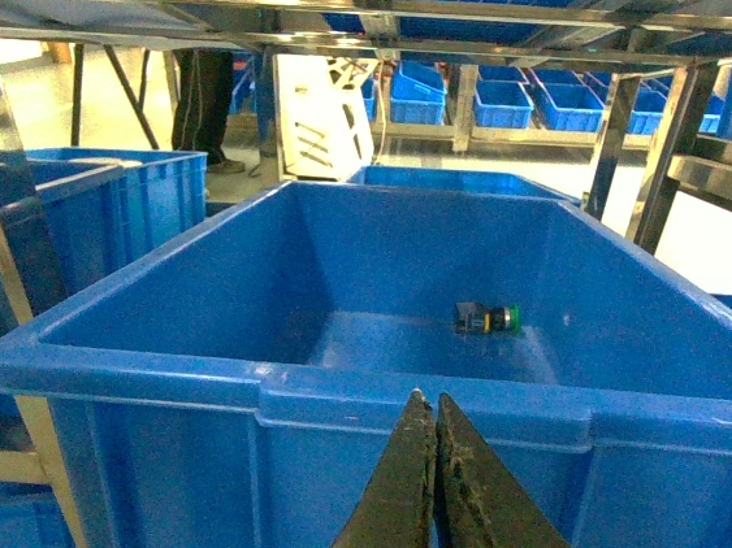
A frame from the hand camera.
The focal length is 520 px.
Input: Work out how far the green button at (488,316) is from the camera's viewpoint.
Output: Depth: 63.8 centimetres.
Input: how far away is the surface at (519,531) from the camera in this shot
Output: 6.5 centimetres.
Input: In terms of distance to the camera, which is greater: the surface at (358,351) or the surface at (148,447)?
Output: My answer is the surface at (358,351).
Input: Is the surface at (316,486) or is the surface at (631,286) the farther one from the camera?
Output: I'd go with the surface at (631,286).
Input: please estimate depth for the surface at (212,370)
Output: It's about 20.0 centimetres away.
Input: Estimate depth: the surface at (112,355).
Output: Somewhere near 21.1 centimetres.
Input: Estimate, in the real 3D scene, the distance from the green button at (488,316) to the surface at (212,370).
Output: That's roughly 48.5 centimetres.
